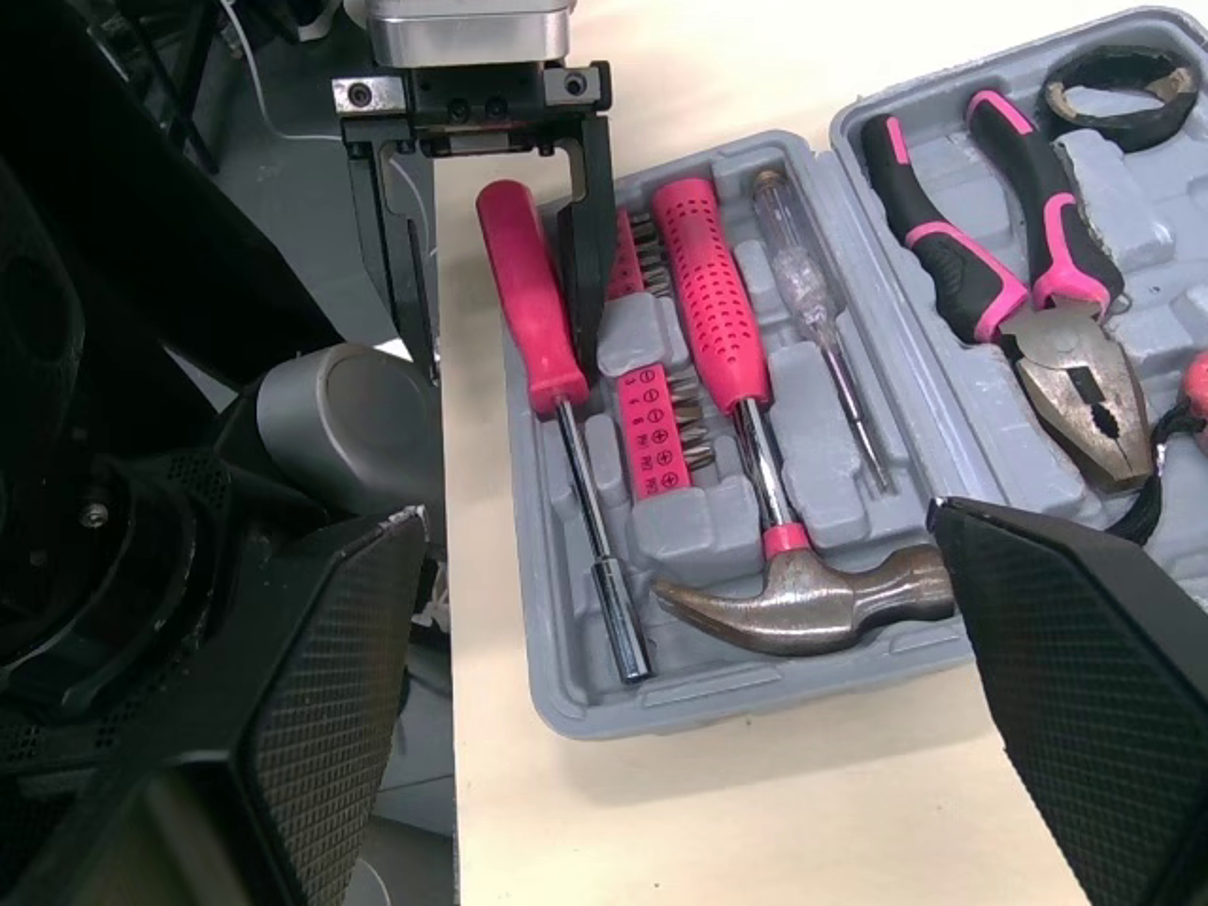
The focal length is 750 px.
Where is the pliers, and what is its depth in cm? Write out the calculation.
Position in the image: (1080, 382)
Edge pixels: (954, 331), (1098, 247)
Apparent span = sqrt((1098 - 954)**2 + (331 - 247)**2) = 167 px
Real span ~ 4.7 cm
Depth = focal length * real span / apparent span = 750 * 4.7 / 167 = 21.1 cm
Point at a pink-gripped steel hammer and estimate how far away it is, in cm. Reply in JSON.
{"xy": [812, 608], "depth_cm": 18.6}
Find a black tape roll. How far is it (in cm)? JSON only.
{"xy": [1163, 74], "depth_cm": 24.2}
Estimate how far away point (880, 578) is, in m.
0.185
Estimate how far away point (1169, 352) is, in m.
0.197
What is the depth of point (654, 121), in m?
0.316
